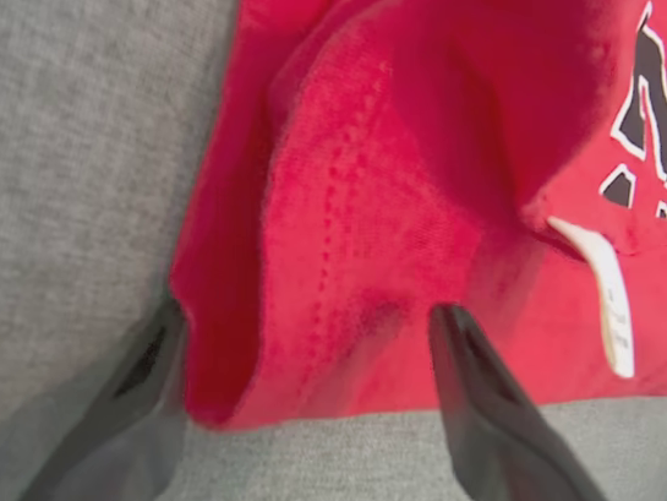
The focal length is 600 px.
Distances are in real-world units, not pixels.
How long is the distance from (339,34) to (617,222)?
139mm

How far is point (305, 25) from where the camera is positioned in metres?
0.10

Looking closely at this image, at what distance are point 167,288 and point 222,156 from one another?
2.2cm

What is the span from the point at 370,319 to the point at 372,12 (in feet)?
0.18

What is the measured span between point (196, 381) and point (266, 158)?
3.7cm

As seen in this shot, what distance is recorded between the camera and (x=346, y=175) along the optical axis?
10.4cm

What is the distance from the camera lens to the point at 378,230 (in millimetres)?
114

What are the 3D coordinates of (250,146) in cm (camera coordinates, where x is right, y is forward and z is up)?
(-1.3, 9.3, 1.6)

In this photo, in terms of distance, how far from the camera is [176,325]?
86mm

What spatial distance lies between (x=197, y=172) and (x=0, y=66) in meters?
0.03

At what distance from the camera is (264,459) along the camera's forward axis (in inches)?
4.29

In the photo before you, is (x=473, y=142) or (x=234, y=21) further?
(x=473, y=142)

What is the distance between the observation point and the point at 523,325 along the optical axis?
0.16 m

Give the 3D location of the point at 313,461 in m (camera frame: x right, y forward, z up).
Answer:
(-0.004, 0.119, -0.043)

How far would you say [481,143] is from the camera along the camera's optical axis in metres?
0.12

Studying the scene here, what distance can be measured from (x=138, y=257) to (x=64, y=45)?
0.094 feet

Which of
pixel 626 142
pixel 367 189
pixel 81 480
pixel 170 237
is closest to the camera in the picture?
pixel 81 480

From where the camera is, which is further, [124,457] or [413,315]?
[413,315]

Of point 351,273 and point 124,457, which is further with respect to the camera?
point 351,273

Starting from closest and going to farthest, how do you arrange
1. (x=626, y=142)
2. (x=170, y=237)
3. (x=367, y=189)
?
(x=170, y=237), (x=367, y=189), (x=626, y=142)

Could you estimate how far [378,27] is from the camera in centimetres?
9.4

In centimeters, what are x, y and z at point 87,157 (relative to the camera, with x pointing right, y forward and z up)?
(-3.2, 7.6, 1.2)

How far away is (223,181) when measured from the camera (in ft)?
0.30
